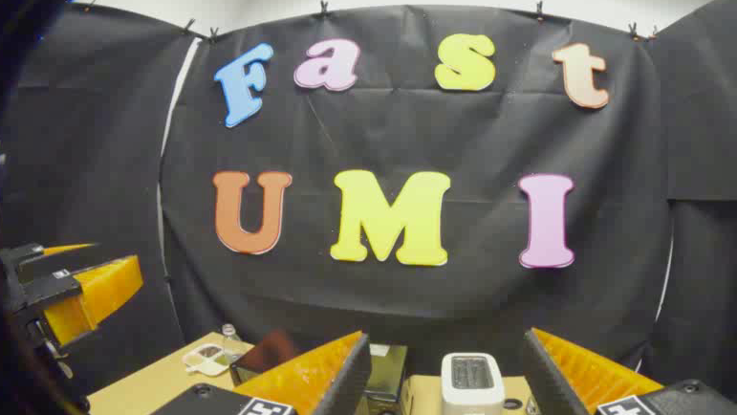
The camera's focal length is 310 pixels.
i need the depth for the white two-slot toaster at (471,396)
A rough figure will do. Reply in plain English.
Answer:
I'd estimate 445 mm.
I'm wondering how far pixel (663,161) is from the small flat white dish at (204,358). A rough figure will do. Reply in plain English.
Answer:
Straight line: 1651 mm.
how far is it the white two-slot toaster at (471,396) to pixel (248,35)
A rough figure will do. Reply in plain English.
Answer:
Somewhere around 1521 mm.
Checking: how far is the small flat white dish at (204,358) from my camera right now? A rough figure will do. Reply in plain English.
Answer:
I'd say 754 mm.
what is distance of pixel (320,21) to the camera
A rough figure will do. Reply in plain English.
Answer:
Roughly 999 mm.
What's the range from the camera to pixel (462,258)? A rough figure will do. Reply in plain English.
Answer:
The camera is 835 mm from pixel (462,258).
How far from the camera would you say pixel (646,390) is? A rough figure will do. Reply in plain English.
Answer:
The camera is 53 mm from pixel (646,390).
how far away is pixel (248,35) from the camera in this shot
A rough figure will do. Reply in plain English.
Answer:
Maybe 1031 mm.
